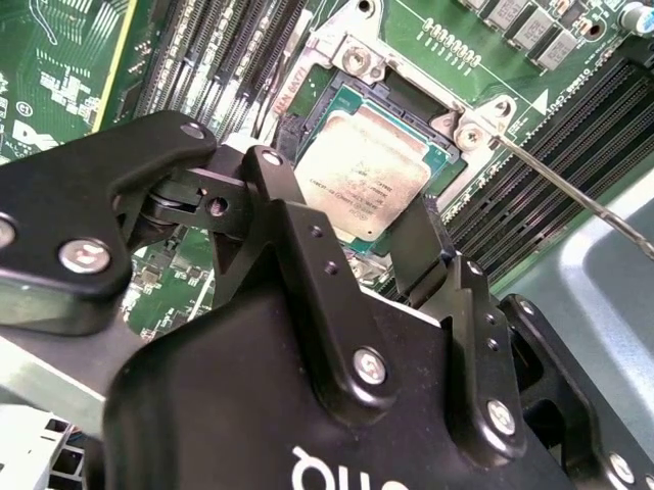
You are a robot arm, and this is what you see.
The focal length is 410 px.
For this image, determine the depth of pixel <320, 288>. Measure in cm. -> 7.6
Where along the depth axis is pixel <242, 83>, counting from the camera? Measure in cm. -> 13.3
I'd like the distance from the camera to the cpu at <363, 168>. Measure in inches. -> 5.6
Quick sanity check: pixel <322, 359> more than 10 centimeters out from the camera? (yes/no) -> no
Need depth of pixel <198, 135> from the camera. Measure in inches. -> 4.2
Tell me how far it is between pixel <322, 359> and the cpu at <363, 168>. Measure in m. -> 0.090
